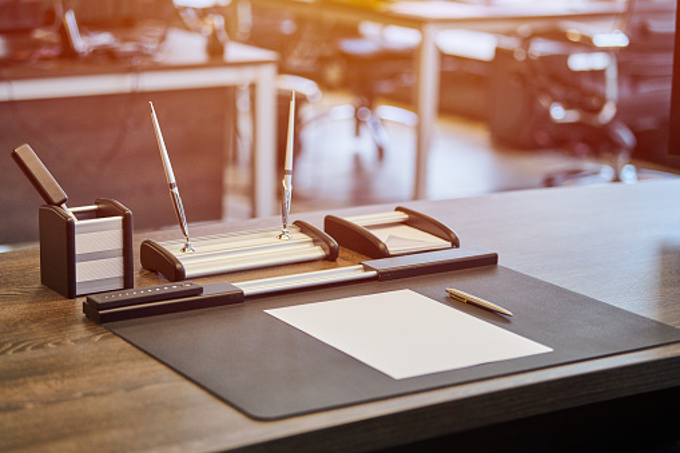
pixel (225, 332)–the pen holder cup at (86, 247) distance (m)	0.23
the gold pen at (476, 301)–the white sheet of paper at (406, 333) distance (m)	0.13
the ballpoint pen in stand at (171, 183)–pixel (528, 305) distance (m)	0.48
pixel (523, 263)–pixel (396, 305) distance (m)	0.27
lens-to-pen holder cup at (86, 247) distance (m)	1.89
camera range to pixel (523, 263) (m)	2.08
